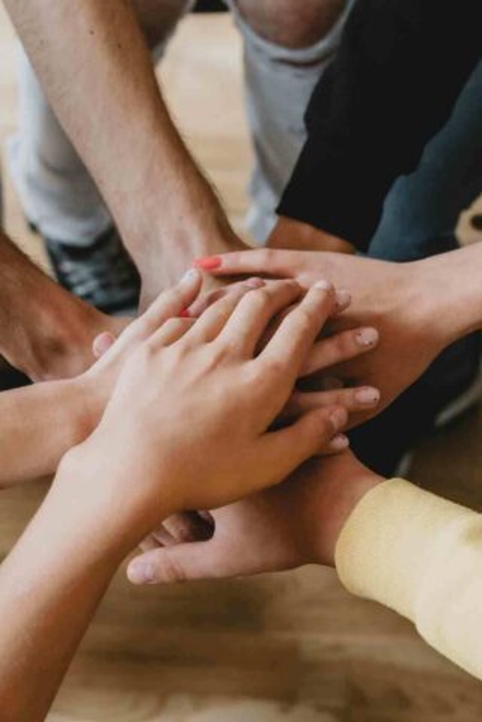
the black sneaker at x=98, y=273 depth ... 166 centimetres
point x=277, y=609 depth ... 135 centimetres
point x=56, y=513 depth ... 103 centimetres
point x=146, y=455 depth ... 103 centimetres
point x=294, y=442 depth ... 109 centimetres
